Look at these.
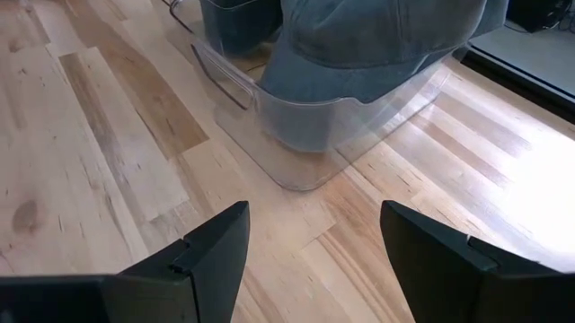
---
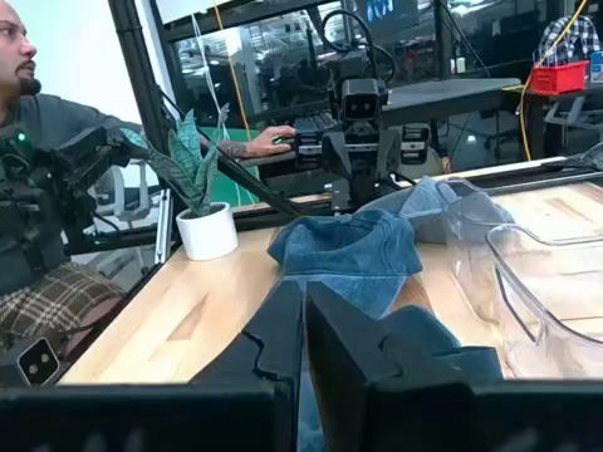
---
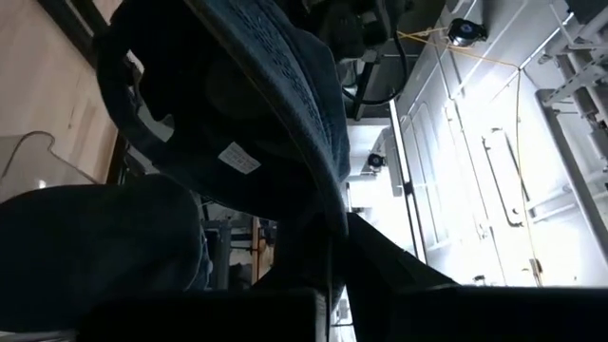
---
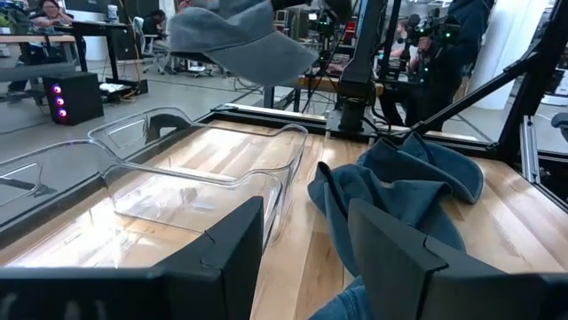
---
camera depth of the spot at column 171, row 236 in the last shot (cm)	35.4
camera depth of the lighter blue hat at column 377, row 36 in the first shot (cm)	19.9
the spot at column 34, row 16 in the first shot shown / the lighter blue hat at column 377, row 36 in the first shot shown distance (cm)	49.6
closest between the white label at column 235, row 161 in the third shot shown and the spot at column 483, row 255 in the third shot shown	white label at column 235, row 161 in the third shot shown
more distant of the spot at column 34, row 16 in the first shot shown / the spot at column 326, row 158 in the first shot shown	spot at column 34, row 16 in the first shot shown
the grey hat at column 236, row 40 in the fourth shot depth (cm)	38.2
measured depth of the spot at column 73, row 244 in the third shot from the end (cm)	86.4
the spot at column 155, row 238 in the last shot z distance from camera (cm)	34.6
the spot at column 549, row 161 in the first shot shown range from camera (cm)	27.7
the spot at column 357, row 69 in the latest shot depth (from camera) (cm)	67.2
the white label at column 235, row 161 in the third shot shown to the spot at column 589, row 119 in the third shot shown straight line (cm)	258.4
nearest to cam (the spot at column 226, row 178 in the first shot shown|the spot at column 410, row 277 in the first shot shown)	spot at column 410, row 277 in the first shot shown
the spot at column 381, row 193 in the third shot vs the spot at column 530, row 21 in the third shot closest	spot at column 530, row 21 in the third shot
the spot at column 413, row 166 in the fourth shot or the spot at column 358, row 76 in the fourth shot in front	spot at column 413, row 166 in the fourth shot
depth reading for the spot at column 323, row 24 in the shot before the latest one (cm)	24.4
